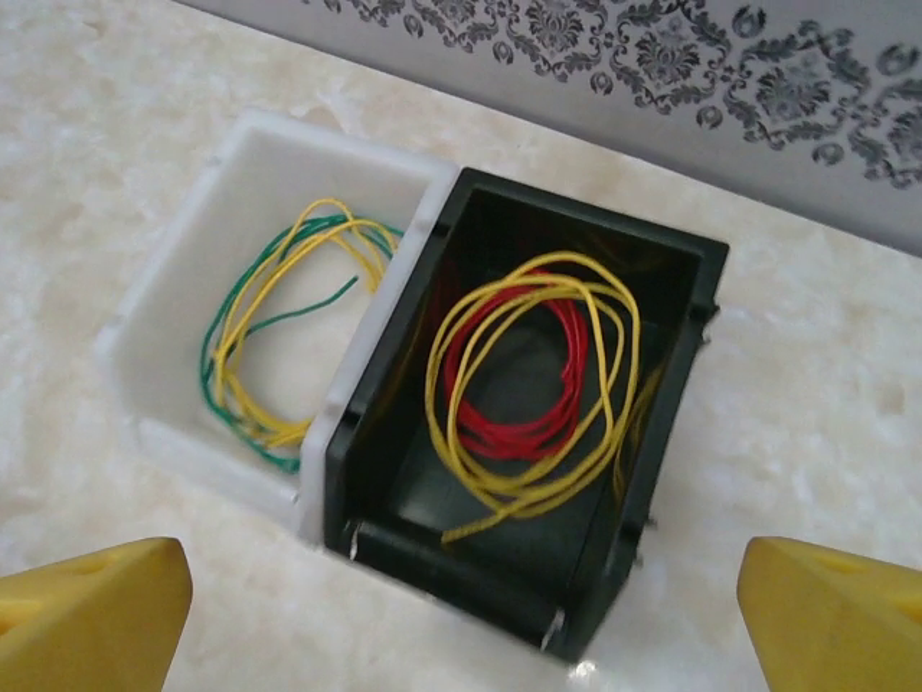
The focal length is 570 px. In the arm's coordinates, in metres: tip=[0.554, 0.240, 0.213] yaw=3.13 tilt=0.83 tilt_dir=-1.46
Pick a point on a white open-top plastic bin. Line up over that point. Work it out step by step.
White open-top plastic bin: at (173, 310)
Where the gripper would land: (513, 571)
Gap right in the image ~ -0.155 m
Gap up in the image ~ 0.117 m
Image right, in the arm's axes = (cos(yaw), sin(yaw)) = (cos(3.13), sin(3.13)) = (-1.000, 0.012)
Image up, in the arm's axes = (-sin(yaw), cos(yaw)) = (-0.012, -1.000)
Move = gap right * image right + gap up * image up = -0.155 * (-1.000, 0.012) + 0.117 * (-0.012, -1.000) = (0.154, -0.119) m
New position = tip + move = (0.554, 0.240) + (0.154, -0.119) = (0.708, 0.121) m
Length of the move = sqrt(0.154**2 + (-0.119)**2) = 0.195 m
Lined up already (within 0.02 m)? 0.195 >= 0.02, so no
